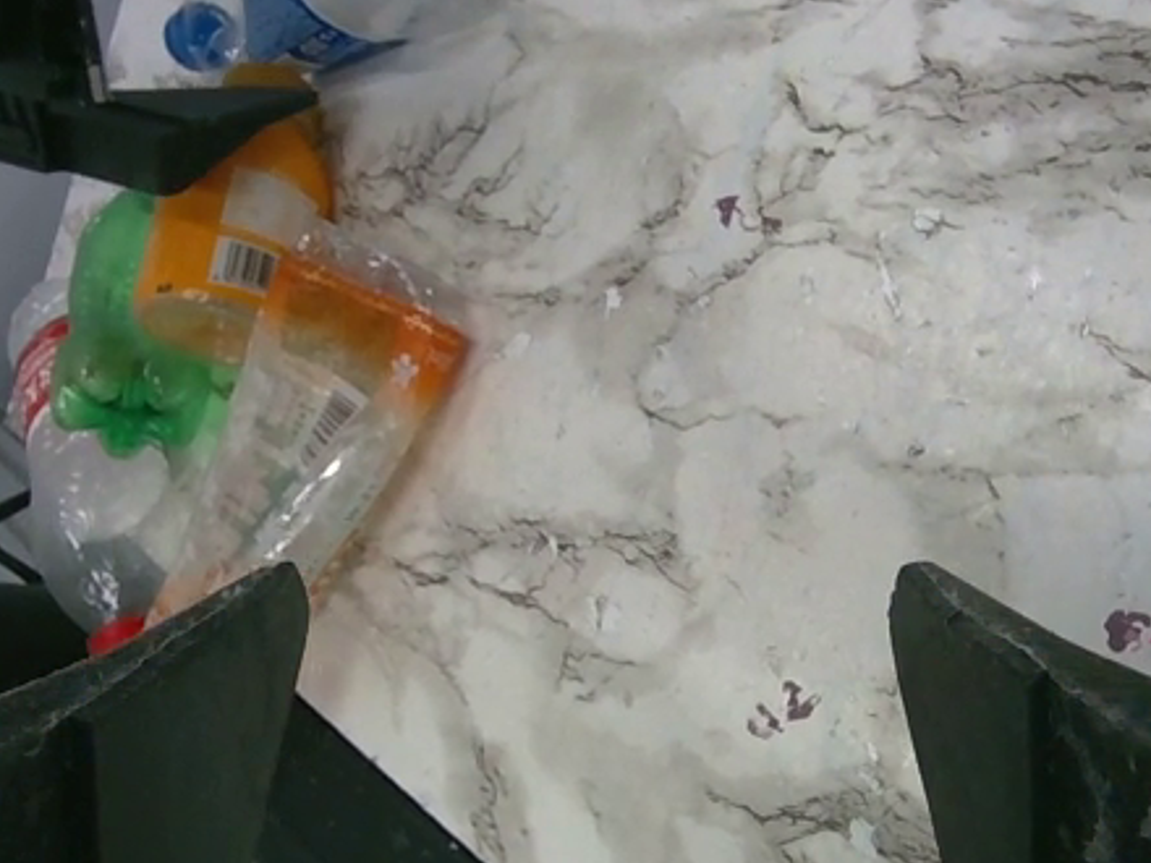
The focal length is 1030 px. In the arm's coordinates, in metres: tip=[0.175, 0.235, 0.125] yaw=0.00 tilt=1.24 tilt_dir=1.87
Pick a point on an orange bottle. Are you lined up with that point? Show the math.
Orange bottle: at (221, 239)
Where the gripper would land, going straight down: (932, 637)
Error right in the image ≈ -0.235 m
Error up in the image ≈ 0.156 m
Image right, in the arm's axes = (cos(yaw), sin(yaw)) = (cos(0.00), sin(0.00)) = (1.000, 0.000)
Image up, in the arm's axes = (-sin(yaw), cos(yaw)) = (0.000, 1.000)
Move = error right × image right + error up × image up = -0.235 × (1.000, 0.000) + 0.156 × (0.000, 1.000) = (-0.235, 0.156) m
Target = tip + move = (0.175, 0.235) + (-0.235, 0.156) = (-0.060, 0.391) m
Length of the move = √((-0.235)² + 0.156²) = 0.282 m
Lined up (within 0.02 m)? 0.282 ≥ 0.02, so no
